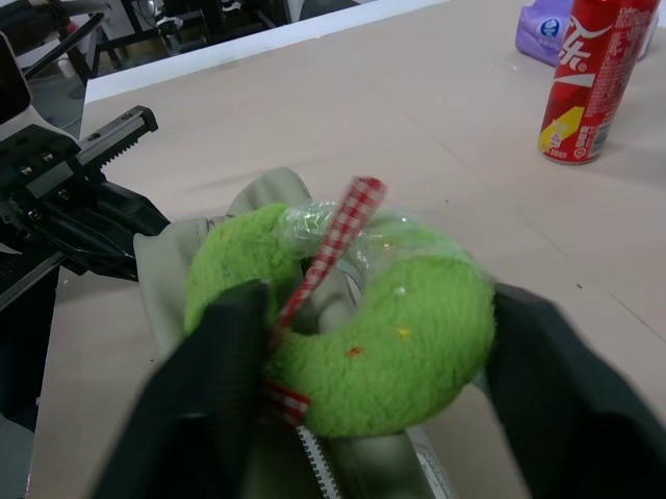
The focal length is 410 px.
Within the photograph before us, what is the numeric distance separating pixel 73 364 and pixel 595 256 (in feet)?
1.261

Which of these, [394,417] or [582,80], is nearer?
[394,417]

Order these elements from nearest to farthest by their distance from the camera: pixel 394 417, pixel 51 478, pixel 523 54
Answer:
pixel 394 417
pixel 51 478
pixel 523 54

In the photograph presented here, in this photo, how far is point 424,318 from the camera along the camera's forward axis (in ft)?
0.265

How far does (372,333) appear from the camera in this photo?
83 mm

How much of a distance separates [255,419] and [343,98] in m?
0.487

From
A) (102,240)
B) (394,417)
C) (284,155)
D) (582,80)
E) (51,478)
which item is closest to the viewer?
(394,417)

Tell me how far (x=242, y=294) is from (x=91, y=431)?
23.5 centimetres

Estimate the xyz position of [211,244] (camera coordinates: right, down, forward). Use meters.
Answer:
(-0.031, -0.002, 0.108)

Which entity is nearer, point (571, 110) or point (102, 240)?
point (102, 240)

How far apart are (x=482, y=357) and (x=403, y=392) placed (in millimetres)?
18

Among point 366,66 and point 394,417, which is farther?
point 366,66

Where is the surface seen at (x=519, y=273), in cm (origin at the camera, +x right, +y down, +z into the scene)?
(13.5, 1.6, 29.2)

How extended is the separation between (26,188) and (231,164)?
0.289m

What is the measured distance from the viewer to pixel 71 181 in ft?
0.580

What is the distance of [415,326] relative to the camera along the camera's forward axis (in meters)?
0.080

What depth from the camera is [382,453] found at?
83 millimetres

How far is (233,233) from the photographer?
0.108 m

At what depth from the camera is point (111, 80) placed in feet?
2.214

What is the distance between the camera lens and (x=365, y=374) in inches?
3.11

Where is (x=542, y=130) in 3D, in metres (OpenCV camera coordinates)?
(0.194, -0.110, 0.374)

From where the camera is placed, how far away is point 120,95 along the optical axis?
0.626 meters
